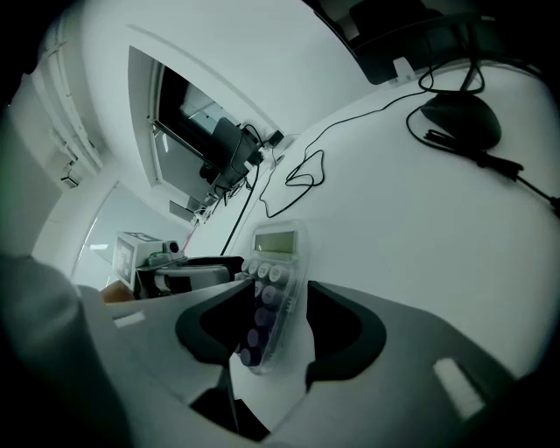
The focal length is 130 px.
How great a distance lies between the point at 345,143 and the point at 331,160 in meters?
0.043

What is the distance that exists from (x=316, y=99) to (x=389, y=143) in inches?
14.98

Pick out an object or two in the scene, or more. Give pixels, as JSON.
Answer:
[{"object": "dark wall window", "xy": [180, 115]}]

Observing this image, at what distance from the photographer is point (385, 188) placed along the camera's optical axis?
4.32 inches

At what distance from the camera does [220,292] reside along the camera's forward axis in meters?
0.069

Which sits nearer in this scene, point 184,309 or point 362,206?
point 184,309

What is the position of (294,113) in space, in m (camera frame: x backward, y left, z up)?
(-0.412, -0.054, 0.397)

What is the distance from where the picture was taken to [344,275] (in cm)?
10.1

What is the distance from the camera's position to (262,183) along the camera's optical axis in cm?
39.2

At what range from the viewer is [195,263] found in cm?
17.7

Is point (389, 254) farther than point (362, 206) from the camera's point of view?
No

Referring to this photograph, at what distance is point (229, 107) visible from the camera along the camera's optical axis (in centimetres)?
42.8

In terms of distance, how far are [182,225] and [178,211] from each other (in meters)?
0.584

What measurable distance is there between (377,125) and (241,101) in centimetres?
50.1

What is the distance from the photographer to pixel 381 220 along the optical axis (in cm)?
10.1

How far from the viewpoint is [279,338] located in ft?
0.334

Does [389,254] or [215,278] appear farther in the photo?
[215,278]

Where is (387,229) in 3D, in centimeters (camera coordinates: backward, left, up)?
(-9.3, -9.0, -0.8)
